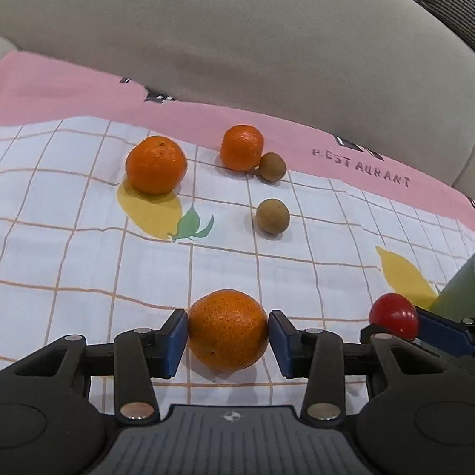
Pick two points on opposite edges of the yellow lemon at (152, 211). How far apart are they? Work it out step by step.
Real span ≈ 4.7 cm
Opposite edges: (119, 203), (180, 219)
Span in the image = √((180 − 119)² + (219 − 203)²) = 63 px
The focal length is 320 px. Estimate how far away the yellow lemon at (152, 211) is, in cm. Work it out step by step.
Distance = focal length × real span / span in the image = 320 × 4.7 / 63 = 23.9 cm
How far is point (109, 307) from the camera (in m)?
0.177
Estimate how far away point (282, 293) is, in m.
0.224
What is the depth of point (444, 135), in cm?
44.1
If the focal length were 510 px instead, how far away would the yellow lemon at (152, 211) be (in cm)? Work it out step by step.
Distance = focal length × real span / span in the image = 510 × 4.7 / 63 = 38.0 cm
